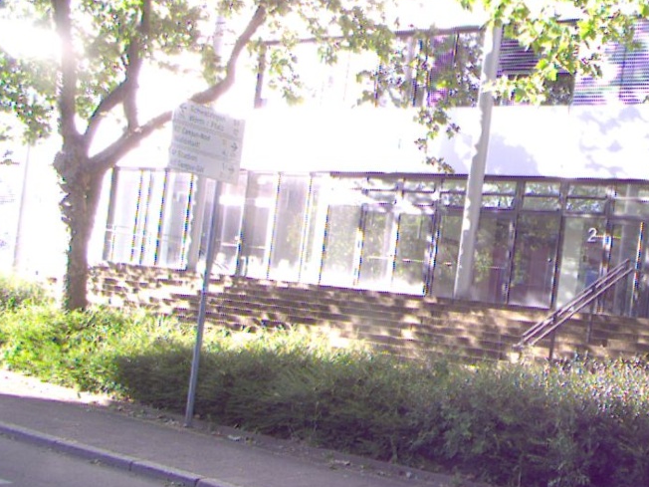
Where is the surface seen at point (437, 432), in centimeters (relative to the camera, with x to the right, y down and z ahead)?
(110, 179, 950)

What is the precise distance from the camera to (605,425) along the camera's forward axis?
27.4 feet

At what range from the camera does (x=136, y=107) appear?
647 inches

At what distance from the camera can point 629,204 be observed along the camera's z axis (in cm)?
2670

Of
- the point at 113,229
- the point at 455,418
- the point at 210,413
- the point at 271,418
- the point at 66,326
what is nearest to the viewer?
the point at 455,418

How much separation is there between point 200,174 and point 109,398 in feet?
10.9

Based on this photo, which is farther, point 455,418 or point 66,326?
point 66,326

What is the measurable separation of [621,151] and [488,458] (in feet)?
48.7

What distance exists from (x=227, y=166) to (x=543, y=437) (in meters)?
4.93

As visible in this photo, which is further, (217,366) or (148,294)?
(148,294)

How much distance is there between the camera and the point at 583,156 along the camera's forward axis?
909 inches

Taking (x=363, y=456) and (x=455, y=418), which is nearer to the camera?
(x=455, y=418)

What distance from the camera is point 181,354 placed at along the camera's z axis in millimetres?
12812

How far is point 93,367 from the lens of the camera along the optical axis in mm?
13130

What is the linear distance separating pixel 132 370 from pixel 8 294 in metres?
4.75

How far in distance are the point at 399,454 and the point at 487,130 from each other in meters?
11.7

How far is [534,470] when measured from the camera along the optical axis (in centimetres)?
884

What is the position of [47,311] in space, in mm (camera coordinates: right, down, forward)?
(-3871, 964, 14747)

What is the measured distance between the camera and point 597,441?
840cm

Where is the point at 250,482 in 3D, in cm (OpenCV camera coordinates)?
(-65, 207, 888)

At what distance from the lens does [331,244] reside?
28.6 metres

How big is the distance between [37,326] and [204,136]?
431 centimetres

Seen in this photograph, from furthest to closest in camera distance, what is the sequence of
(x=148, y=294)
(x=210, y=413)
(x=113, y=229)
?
(x=113, y=229) → (x=148, y=294) → (x=210, y=413)
